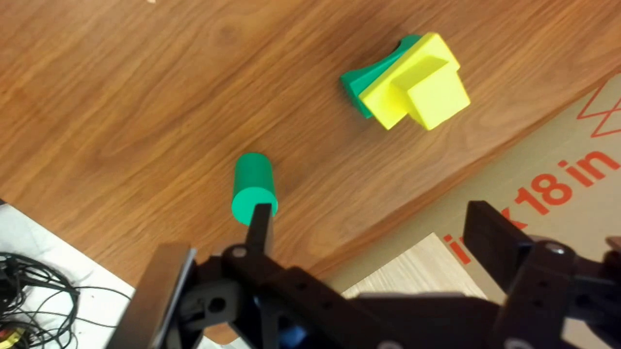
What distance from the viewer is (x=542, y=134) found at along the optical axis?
30.3cm

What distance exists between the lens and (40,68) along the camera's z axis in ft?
0.765

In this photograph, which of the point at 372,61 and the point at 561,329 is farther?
the point at 372,61

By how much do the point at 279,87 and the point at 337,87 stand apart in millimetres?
43

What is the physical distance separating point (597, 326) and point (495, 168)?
21.4 centimetres

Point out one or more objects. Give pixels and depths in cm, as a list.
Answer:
- green cylinder (253, 175): 24.2 cm
- green arch block (361, 80): 23.8 cm
- yellow building block (439, 99): 20.5 cm
- table (146, 111): 25.4 cm

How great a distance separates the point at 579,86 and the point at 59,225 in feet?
1.431

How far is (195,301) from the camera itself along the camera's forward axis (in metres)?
0.109

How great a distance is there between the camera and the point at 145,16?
0.754 feet

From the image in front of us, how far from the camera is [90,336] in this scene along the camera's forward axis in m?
1.254

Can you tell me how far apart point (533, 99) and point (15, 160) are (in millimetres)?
402

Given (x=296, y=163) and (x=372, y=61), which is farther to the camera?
(x=296, y=163)

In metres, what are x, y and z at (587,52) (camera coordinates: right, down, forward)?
(0.221, -0.099, 0.284)

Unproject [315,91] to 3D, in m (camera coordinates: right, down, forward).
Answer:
(0.004, -0.063, 0.265)

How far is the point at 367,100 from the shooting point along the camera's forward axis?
23.0 centimetres

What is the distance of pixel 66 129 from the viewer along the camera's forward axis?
0.823ft

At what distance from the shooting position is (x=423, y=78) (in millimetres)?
202
